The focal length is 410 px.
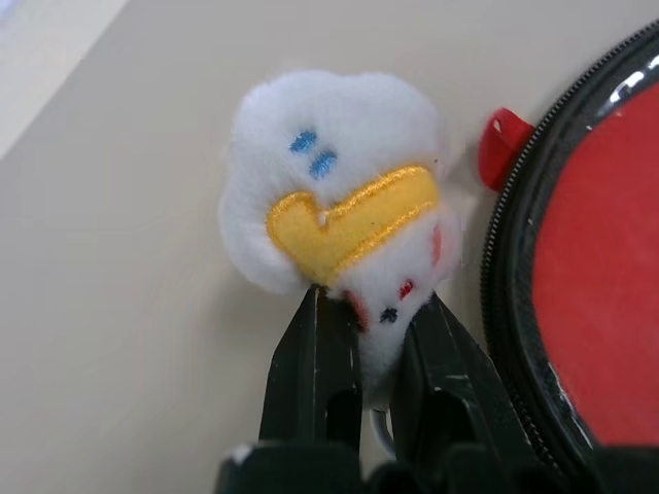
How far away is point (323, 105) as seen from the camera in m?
0.080

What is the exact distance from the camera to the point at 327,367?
0.213 feet

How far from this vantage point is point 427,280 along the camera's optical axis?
0.247 feet

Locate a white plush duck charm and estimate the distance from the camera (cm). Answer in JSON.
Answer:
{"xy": [335, 211], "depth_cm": 7.6}

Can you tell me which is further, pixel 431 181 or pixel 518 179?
pixel 518 179

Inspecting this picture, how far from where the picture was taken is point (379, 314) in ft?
0.232

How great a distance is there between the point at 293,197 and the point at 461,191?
0.085 m

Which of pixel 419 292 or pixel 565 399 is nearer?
pixel 419 292

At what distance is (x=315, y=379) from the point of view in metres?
0.064

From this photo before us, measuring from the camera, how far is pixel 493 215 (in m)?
0.135

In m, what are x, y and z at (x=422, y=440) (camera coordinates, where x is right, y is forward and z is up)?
(0.015, 0.067, -0.032)

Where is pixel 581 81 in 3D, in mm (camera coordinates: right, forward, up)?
(84, 135, 57)

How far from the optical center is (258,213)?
0.270 feet

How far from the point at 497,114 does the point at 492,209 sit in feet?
0.112

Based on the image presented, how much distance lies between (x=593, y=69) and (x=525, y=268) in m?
0.074

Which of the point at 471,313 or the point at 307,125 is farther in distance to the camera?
the point at 471,313

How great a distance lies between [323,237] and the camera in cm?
7.6

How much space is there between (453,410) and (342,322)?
2.3 cm
